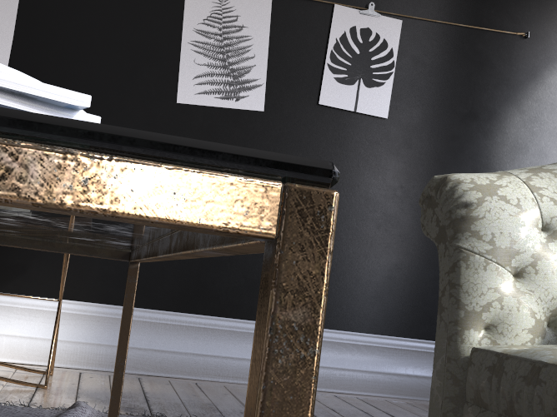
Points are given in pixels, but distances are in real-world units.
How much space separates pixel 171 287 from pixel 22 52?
1392 millimetres

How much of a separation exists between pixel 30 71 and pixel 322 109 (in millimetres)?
1521

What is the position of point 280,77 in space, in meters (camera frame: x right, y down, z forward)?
(0.01, -0.70, 4.00)

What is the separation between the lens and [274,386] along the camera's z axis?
29 centimetres

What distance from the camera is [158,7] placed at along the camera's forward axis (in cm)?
387

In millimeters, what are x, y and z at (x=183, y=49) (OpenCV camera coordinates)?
(-495, -832, 3881)

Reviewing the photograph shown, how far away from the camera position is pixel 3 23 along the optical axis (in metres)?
3.68

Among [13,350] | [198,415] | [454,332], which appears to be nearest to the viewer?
[454,332]

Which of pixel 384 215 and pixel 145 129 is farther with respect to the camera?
pixel 384 215

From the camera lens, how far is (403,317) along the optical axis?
4.06 metres

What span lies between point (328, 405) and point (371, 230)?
3.49ft

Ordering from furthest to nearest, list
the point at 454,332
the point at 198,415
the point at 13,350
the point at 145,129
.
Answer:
the point at 145,129, the point at 13,350, the point at 198,415, the point at 454,332

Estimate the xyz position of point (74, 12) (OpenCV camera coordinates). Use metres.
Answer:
(-1.03, -1.00, 3.77)

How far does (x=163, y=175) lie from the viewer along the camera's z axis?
29cm

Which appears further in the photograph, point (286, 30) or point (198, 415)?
point (286, 30)

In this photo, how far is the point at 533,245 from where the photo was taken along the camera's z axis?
218 centimetres

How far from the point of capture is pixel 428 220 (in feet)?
7.81

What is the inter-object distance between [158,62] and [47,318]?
4.64 ft

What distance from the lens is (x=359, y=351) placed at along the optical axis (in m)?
3.97

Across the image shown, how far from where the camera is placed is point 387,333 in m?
4.03

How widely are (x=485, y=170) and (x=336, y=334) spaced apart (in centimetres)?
128

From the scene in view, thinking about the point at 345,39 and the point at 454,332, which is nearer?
the point at 454,332

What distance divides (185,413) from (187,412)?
0.02m
